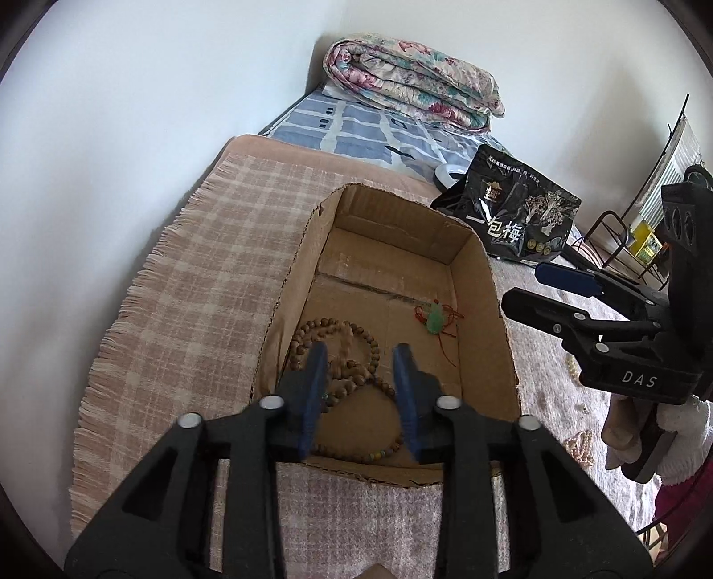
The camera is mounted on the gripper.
(1) distance camera the small green pendant near (434, 318)
Solution: Around 26.5 cm
(2) What distance separates the plaid blanket near (187, 284) from the camera?
Solution: Around 21.6 cm
(3) What depth does the camera see the surface at (466, 137) at?
Solution: Around 98.7 cm
(4) From the camera, how far is the surface at (479, 66)?
Solution: Around 104.2 cm
